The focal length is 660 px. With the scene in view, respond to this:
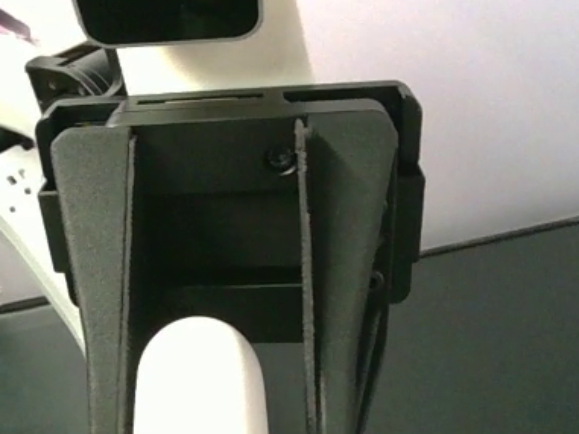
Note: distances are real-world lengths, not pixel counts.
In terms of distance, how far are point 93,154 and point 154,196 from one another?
0.017m

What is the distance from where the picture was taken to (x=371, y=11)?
0.697 m

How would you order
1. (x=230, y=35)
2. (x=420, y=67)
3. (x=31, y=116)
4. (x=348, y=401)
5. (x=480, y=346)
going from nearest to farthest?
(x=348, y=401)
(x=230, y=35)
(x=31, y=116)
(x=480, y=346)
(x=420, y=67)

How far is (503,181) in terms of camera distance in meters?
0.845

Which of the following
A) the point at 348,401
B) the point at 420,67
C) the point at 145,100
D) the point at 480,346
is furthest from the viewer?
the point at 420,67

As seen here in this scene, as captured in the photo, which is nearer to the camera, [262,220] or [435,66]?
[262,220]

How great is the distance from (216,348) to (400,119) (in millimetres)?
82

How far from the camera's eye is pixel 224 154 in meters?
0.144

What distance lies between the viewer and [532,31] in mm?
745

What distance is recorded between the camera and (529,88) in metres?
0.783

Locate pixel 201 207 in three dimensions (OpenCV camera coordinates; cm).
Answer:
(-2.0, -0.2, 14.8)

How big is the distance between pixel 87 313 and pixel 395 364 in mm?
559

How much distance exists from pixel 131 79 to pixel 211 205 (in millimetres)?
48

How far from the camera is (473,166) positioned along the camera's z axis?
2.705 ft

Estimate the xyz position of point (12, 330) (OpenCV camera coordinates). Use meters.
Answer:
(-0.335, 0.138, 0.762)

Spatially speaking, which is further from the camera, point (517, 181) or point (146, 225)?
point (517, 181)

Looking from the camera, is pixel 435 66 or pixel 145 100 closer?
pixel 145 100

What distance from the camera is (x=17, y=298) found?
2.587 ft

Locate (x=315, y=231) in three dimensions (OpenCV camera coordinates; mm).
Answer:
(5, 3, 133)

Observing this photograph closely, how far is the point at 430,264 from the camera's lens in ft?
2.535

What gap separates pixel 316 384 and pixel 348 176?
41mm

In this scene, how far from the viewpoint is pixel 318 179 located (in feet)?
0.448

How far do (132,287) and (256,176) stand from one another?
0.037 meters
